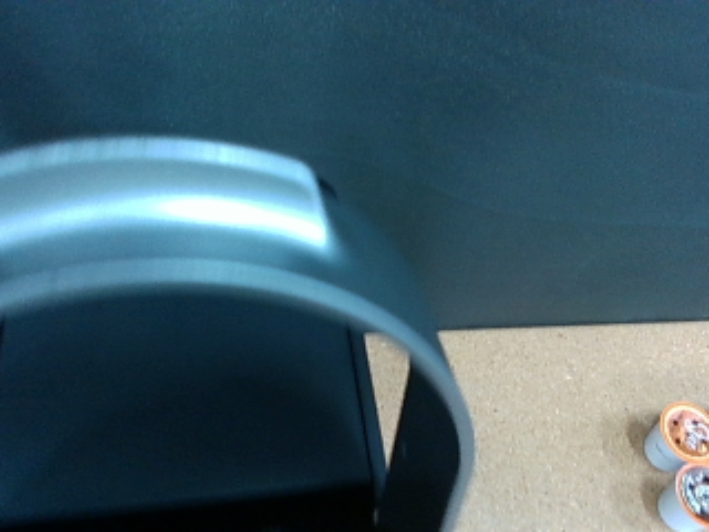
Which one is closer up, the spot at (375, 45) or the spot at (672, 355)? -> the spot at (375, 45)
Could you check which is nearer to the camera, the spot at (169, 340) or the spot at (515, 346)? -> the spot at (169, 340)
Work out how far the spot at (515, 191) is from the camera's viewpoint. Measure in centimeters. -> 42.1 cm
What is the distance between the spot at (169, 340) and the spot at (375, 45), measured point to point? Measure in centimeters. -> 19.8 cm
Compare the depth of the spot at (204, 302) and the spot at (200, 54). Which is farther? -> the spot at (200, 54)
